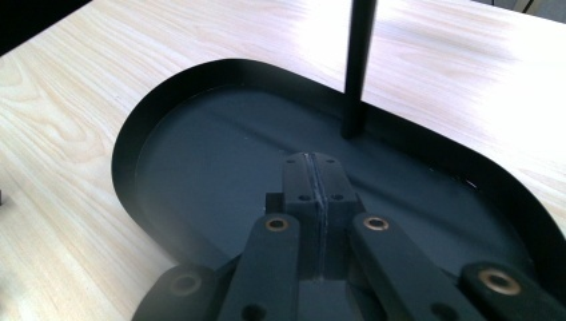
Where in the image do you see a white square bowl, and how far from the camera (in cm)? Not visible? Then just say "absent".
absent
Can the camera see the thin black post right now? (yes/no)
Yes.
